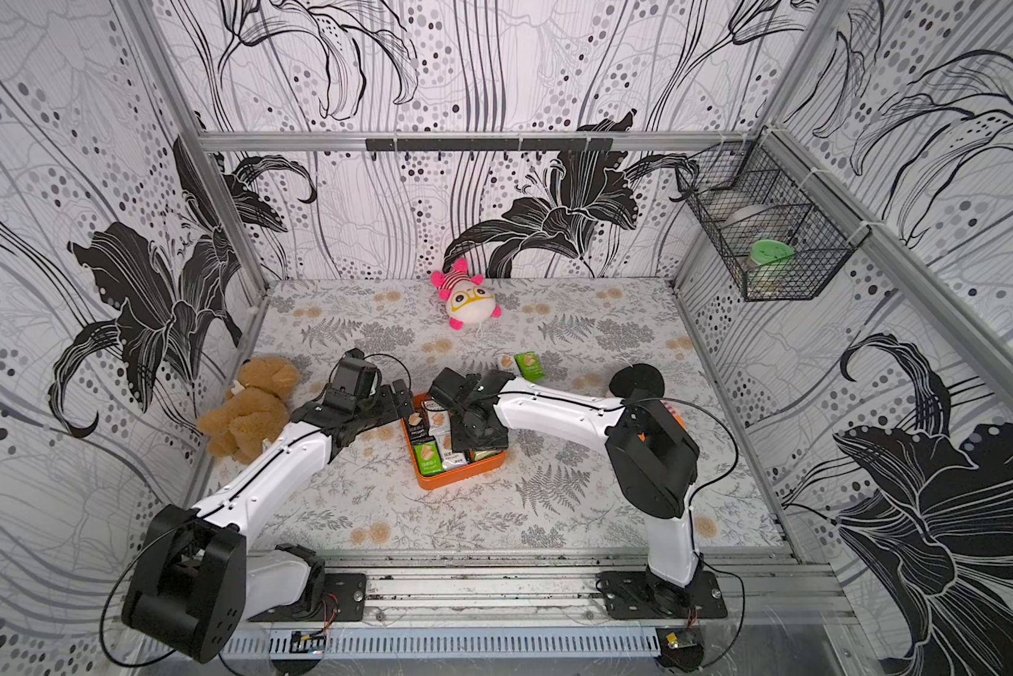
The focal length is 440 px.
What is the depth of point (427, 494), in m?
0.870
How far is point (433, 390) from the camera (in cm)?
74.8
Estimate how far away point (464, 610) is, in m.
0.738
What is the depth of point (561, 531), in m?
0.824
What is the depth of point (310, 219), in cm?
111.5
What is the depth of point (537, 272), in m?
1.257
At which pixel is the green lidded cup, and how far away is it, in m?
(768, 262), 0.734 m
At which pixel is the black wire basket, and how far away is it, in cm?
(779, 232), 82.5 cm
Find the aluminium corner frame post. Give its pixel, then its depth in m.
(213, 182), 0.995 m
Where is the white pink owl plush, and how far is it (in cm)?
(467, 300), 109.8 cm
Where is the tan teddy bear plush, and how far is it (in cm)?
(265, 382), 93.0 cm
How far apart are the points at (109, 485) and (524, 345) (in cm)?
86.7
